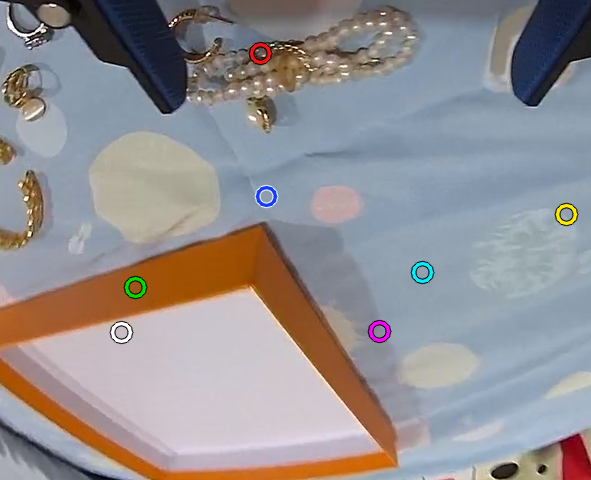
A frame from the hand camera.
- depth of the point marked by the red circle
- About 0.127 meters from the camera.
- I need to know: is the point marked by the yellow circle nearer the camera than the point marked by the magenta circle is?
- yes
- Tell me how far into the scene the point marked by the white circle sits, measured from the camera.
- The point marked by the white circle sits about 0.231 meters away.
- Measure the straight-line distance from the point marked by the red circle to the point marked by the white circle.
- Around 0.172 meters, point to point.
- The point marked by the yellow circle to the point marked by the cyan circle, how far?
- It comes to 0.068 meters.
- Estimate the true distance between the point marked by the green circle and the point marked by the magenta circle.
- Approximately 0.118 meters.
